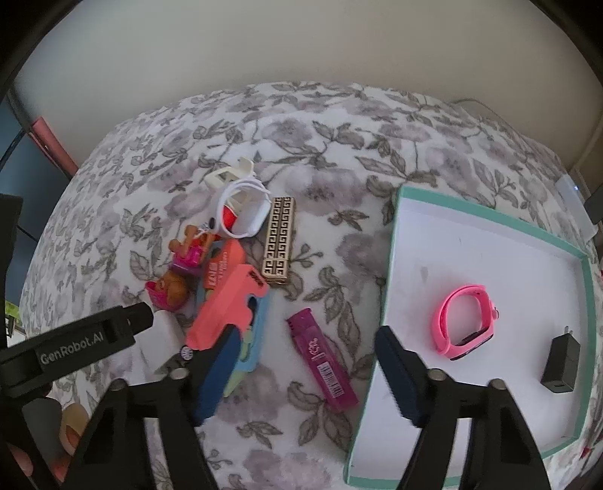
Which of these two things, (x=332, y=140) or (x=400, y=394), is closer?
(x=400, y=394)

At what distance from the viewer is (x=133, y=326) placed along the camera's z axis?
116 mm

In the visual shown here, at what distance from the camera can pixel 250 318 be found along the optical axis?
15.8cm

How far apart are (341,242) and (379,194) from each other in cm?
6.3

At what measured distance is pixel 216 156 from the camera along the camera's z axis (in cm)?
26.4

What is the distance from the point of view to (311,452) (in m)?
0.14

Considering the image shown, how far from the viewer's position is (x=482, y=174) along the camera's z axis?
21.4 centimetres

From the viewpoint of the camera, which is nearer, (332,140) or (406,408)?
(406,408)

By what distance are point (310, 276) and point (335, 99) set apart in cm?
30.0

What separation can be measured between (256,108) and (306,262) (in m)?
0.30

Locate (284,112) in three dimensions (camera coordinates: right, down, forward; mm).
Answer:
(-33, -238, 302)

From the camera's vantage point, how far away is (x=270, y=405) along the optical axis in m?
0.15

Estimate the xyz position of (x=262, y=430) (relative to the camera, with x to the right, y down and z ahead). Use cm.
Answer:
(-3.3, 12.9, 14.6)

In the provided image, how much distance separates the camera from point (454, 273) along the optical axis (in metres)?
0.17

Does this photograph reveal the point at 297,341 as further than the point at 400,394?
Yes

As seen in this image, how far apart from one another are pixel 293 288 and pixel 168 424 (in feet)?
0.49

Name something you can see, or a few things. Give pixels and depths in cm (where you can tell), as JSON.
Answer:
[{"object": "gold patterned bar", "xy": [280, 241], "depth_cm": 19.2}, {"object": "black charger", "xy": [561, 362]}, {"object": "pink wristband", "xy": [467, 320], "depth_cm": 15.6}, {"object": "teal-rimmed white tray", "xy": [392, 264]}, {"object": "white band", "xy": [245, 210]}, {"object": "cream clip", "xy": [225, 175], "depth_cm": 22.5}]

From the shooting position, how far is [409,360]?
0.260ft
